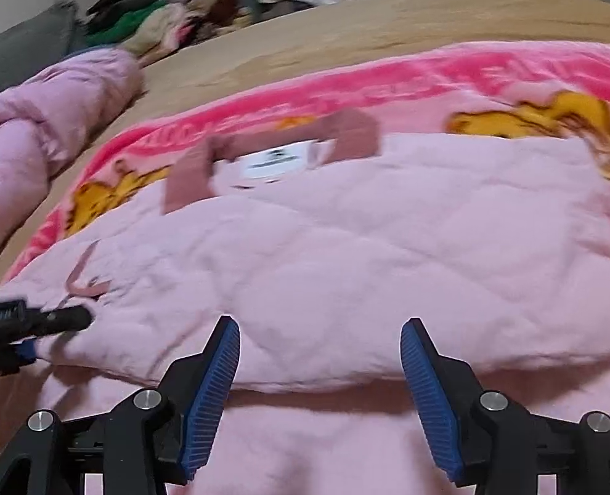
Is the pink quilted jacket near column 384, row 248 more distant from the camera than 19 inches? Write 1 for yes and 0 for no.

0

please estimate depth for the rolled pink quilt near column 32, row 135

71.3 centimetres

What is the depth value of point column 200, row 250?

26.0 centimetres

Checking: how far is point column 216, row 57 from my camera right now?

110.3 centimetres

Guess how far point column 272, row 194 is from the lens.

27.9 centimetres

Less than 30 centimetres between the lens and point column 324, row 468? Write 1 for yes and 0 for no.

1

